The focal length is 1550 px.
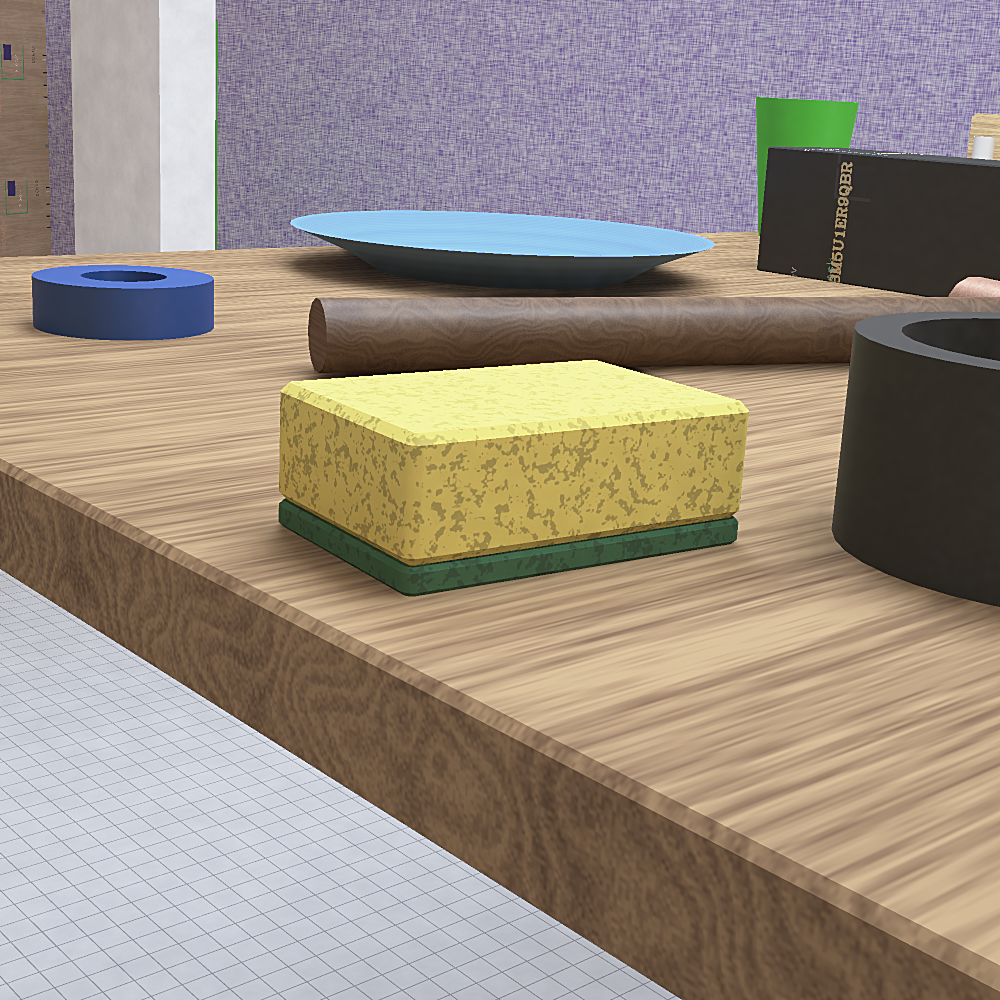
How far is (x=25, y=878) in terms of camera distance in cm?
167.5

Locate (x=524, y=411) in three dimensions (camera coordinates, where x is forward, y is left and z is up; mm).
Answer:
(319, -5, 18)

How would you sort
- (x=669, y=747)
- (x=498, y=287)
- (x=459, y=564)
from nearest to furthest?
1. (x=669, y=747)
2. (x=459, y=564)
3. (x=498, y=287)

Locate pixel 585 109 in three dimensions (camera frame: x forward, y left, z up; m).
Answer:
(3.541, -0.196, 0.895)

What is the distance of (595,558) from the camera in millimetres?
325

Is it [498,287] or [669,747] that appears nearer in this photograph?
[669,747]

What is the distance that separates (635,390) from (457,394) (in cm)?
4.2

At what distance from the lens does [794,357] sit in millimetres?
572

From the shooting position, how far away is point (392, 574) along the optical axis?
30.3cm

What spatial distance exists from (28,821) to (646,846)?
5.599 feet

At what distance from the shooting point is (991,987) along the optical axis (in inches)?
7.18

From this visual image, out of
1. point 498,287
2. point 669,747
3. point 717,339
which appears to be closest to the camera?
point 669,747

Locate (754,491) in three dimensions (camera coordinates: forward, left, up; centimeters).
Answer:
(39.6, -6.5, 0.2)

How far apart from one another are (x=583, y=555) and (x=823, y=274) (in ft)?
1.880

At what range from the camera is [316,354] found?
1.693 ft

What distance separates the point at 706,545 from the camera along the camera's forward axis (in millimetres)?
343

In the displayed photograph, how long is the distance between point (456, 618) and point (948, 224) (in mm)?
580

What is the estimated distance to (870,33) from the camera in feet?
10.622

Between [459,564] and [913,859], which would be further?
[459,564]

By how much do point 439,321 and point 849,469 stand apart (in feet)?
0.668

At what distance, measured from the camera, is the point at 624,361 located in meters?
0.548

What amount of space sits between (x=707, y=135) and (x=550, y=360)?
302.7 centimetres
